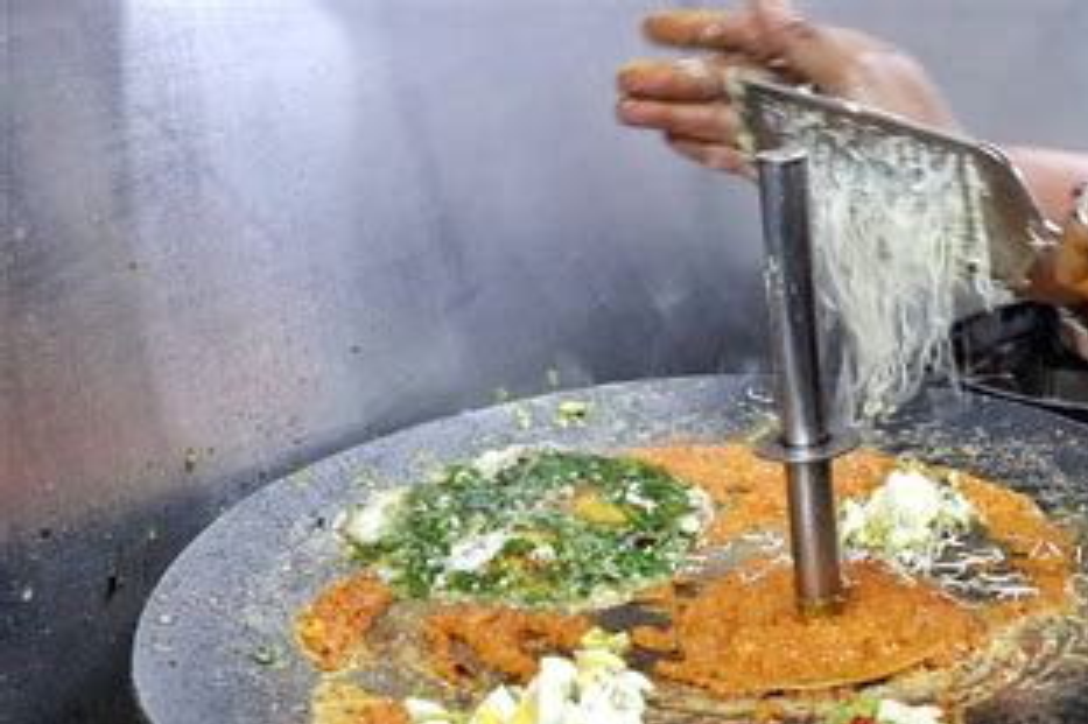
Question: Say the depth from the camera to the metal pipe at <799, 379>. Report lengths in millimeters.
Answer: 1072 mm.

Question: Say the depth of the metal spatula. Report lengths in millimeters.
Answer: 1065 mm.

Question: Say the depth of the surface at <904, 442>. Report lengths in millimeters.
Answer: 1343 mm.

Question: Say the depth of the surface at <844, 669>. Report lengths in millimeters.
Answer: 1064 mm.

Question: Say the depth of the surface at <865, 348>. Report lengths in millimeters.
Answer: 1206 mm.

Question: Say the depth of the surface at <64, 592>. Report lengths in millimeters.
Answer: 1192 mm.

